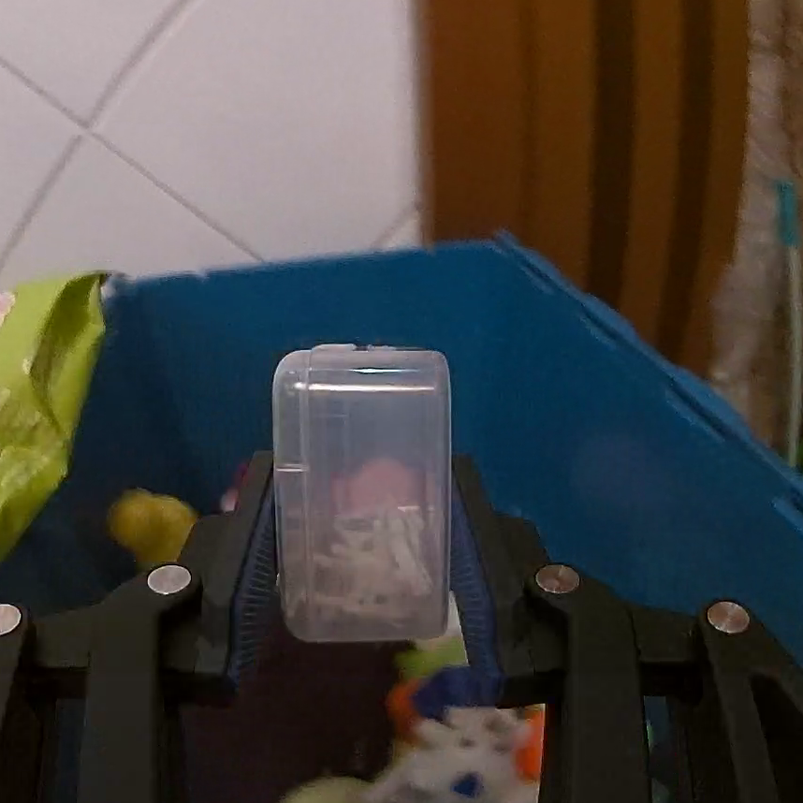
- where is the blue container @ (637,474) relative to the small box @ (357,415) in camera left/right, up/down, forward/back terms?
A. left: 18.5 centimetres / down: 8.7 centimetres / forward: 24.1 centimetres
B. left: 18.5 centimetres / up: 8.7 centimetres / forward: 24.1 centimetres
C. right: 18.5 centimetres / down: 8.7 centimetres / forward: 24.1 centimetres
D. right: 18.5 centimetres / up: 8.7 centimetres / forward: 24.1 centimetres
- C.
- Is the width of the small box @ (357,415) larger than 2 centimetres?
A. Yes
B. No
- A.
